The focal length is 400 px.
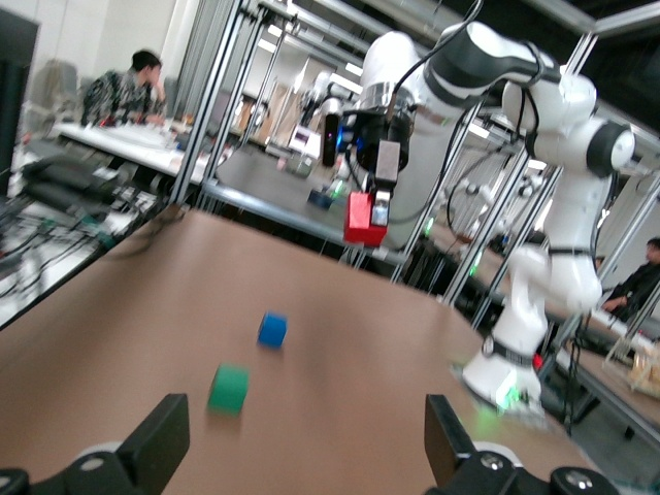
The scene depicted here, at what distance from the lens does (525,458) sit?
0.83 meters

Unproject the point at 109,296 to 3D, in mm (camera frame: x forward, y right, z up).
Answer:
(770, -433, -86)

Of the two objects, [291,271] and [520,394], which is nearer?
[520,394]

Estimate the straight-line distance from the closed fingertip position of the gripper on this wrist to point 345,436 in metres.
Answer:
0.57

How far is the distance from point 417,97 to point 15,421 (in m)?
0.73

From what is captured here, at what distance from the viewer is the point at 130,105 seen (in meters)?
2.61

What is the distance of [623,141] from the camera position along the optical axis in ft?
2.59

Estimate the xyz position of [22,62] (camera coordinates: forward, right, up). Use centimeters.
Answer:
(78.3, -61.3, 37.4)

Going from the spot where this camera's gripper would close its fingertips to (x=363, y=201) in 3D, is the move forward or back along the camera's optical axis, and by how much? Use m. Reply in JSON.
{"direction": "forward", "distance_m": 0.450}

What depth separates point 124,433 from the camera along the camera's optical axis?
50.6 centimetres

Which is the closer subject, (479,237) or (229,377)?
(229,377)

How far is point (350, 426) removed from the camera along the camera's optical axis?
2.297 feet

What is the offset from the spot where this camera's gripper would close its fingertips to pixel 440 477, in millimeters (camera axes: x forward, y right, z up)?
(-41, 44, -8)

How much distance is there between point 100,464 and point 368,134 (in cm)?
59.9

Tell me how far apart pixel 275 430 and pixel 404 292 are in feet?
3.58

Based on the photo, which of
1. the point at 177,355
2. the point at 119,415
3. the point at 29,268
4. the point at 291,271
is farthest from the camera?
the point at 291,271

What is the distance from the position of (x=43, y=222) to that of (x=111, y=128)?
66.54 inches

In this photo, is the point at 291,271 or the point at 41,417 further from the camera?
the point at 291,271

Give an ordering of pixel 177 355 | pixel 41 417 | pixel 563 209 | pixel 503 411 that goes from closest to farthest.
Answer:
pixel 41 417
pixel 177 355
pixel 563 209
pixel 503 411

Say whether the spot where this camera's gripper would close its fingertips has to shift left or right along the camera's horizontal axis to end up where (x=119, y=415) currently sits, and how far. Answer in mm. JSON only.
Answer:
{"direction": "left", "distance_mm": 275}

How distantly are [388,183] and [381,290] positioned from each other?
3.186 ft

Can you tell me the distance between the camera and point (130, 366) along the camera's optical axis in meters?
0.62

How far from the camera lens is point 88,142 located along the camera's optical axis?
1897mm

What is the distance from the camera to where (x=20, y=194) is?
910 mm

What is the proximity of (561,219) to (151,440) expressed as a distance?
99.1 cm

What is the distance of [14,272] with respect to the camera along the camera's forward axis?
70.8cm

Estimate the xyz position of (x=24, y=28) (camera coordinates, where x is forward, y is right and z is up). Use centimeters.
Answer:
(77.1, -59.8, 43.3)
